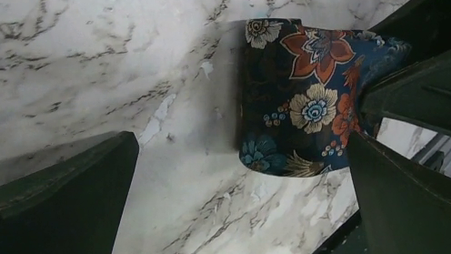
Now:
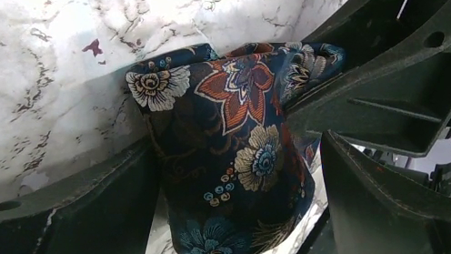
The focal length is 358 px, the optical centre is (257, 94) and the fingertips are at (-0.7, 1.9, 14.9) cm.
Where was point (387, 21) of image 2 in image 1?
[445, 17]
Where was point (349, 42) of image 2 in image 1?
[410, 34]
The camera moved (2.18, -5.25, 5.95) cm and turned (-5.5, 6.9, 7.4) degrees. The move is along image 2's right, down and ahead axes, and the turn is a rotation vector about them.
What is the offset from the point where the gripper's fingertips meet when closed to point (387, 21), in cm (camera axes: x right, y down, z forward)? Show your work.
Match in image 1: (445, 17)
Lens distortion: small
Corrected for the turn = (445, 17) rotated by (5.5, -6.9, -7.4) degrees = (384, -35)
Parallax in y = -35 - 21 = -56 px
Pixels from centre = -35 - 94 = -129 px
Depth = (focal length * move down - pixels from centre * move ahead) / parallax = (358 * (-5.25) - (-129) * 5.95) / (-56) = (-1879.5 - (-767.55)) / (-56) = -1111.95 / (-56) = 19.9 cm
Right of the camera = (x - centre x) * depth / focal length = (387 - 257) * 19.9 / 358 = 7.2 cm
Down from the camera = (y - centre y) * depth / focal length = (21 - 94) * 19.9 / 358 = -4.1 cm
From the fingertips = (right, down, depth) - fingertips = (7.2, -4.1, 19.9) - (-0.7, 1.9, 14.9) = (7.9, -6.0, 5.0) cm
If I closed now, would that point be between the fingertips? no
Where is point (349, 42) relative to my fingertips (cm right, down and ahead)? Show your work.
Match in image 1: (410, 34)
Lens distortion: small
Corrected for the turn = (410, 34) rotated by (5.5, -6.9, -7.4) degrees = (353, -15)
Parallax in y = -15 - 42 = -57 px
Pixels from centre = -15 - 94 = -109 px
Depth = (focal length * move down - pixels from centre * move ahead) / parallax = (358 * (-5.25) - (-109) * 5.95) / (-57) = (-1879.5 - (-648.55)) / (-57) = -1230.95 / (-57) = 21.6 cm
Right of the camera = (x - centre x) * depth / focal length = (349 - 257) * 21.6 / 358 = 5.6 cm
Down from the camera = (y - centre y) * depth / focal length = (42 - 94) * 21.6 / 358 = -3.1 cm
From the fingertips = (right, down, depth) - fingertips = (5.6, -3.1, 21.6) - (-0.7, 1.9, 14.9) = (6.3, -5.0, 6.7) cm
If I closed now, would that point be between the fingertips? no
